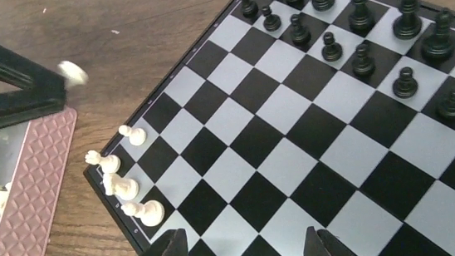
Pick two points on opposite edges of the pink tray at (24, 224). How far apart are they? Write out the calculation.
True size ≈ 4.7 cm
Edge pixels: (11, 183), (56, 200)
Size in pixels = √((56 - 11)² + (200 - 183)²) = 48 px
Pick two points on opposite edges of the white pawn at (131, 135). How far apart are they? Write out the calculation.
True size ≈ 2.2 cm
Edge pixels: (120, 133), (145, 138)
Size in pixels = √((145 - 120)² + (138 - 133)²) = 25 px
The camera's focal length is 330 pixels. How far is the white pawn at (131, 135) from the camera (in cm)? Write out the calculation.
Distance from the camera = focal length × true size / size in pixels = 330 × 2.2 / 25 = 29.0 cm
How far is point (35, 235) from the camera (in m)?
0.30
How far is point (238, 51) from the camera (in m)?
0.29
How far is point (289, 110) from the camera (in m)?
0.24
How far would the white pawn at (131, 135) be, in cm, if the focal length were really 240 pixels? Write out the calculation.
Distance from the camera = focal length × true size / size in pixels = 240 × 2.2 / 25 = 21.1 cm
